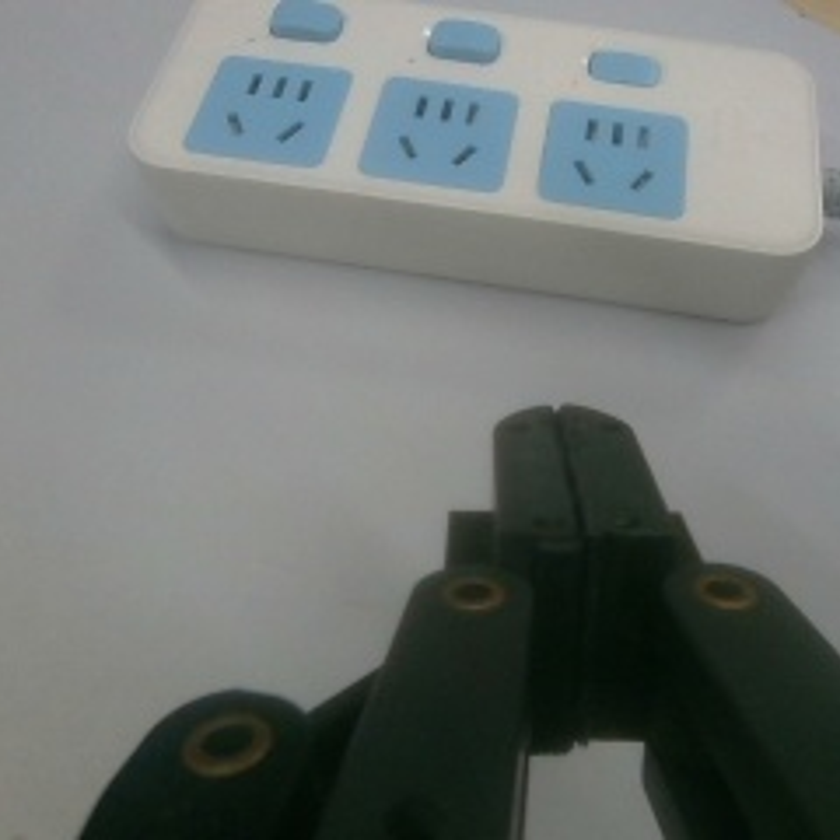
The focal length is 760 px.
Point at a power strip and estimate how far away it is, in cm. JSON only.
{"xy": [502, 148], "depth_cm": 18.3}
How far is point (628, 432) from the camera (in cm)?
10.7
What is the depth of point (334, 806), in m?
0.049
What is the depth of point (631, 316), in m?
0.201
